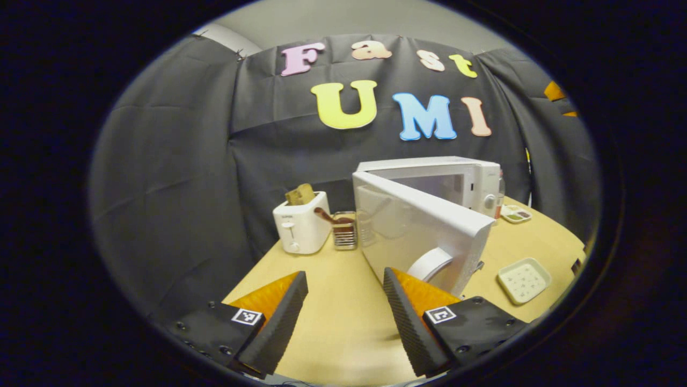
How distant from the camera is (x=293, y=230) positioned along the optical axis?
0.495 meters

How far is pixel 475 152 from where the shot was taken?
78.8cm

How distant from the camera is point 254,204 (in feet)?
2.849

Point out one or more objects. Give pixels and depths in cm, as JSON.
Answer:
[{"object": "microwave door", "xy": [424, 230], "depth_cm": 16.8}]

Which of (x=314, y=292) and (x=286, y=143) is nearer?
(x=314, y=292)

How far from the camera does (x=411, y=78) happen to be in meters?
0.727

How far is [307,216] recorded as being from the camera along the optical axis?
490 millimetres

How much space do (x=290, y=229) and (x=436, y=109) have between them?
99.9 centimetres

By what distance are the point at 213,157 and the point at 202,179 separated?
14.1 centimetres

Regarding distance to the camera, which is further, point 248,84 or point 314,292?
point 248,84

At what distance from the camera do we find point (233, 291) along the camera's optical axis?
0.319 meters

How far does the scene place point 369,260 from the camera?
1.333 feet

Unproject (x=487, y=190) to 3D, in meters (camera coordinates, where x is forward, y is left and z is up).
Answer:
(0.371, -0.426, 0.023)

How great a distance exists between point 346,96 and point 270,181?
2.183ft

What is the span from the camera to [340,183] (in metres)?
0.862

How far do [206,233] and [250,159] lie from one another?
0.488 metres

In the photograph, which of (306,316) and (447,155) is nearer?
(306,316)

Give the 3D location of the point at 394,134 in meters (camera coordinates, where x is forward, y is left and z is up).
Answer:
(0.808, -0.270, 0.369)
